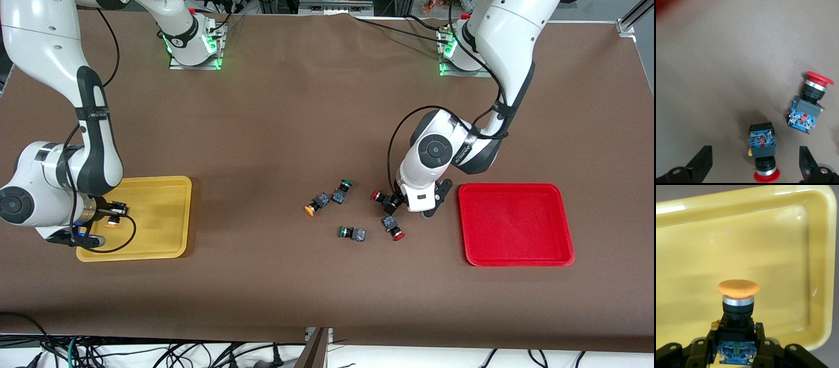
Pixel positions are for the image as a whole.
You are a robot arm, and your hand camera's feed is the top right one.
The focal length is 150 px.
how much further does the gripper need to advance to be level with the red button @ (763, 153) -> About 34 mm
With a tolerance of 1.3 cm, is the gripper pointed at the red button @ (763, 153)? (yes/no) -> No
